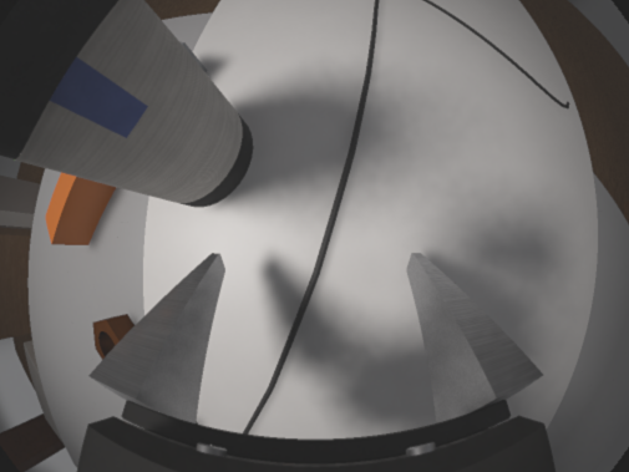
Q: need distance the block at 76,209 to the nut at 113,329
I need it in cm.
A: 8.6 cm
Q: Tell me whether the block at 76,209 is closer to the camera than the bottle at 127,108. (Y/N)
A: N
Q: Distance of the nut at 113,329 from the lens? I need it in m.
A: 0.102 m
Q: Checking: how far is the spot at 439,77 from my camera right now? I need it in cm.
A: 10.3 cm
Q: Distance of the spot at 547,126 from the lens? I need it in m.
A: 0.092 m
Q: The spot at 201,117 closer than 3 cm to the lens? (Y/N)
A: N
